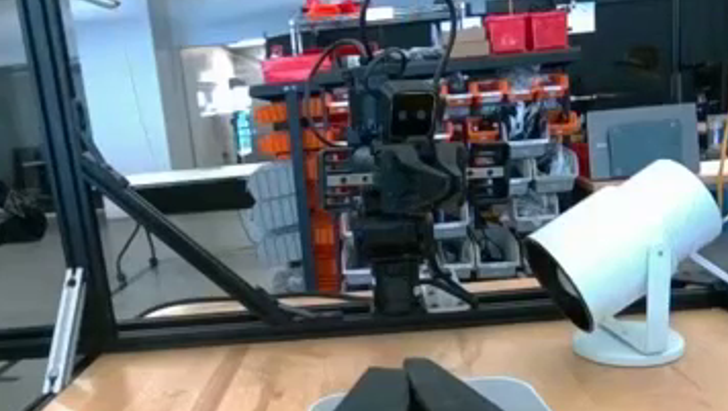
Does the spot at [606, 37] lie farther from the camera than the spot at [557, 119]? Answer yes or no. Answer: Yes
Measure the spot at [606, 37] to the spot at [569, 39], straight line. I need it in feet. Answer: 8 feet
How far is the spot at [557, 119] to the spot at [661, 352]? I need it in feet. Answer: 6 feet
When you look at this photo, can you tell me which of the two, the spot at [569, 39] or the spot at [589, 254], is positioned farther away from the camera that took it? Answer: The spot at [569, 39]
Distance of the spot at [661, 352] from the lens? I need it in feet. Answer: 2 feet
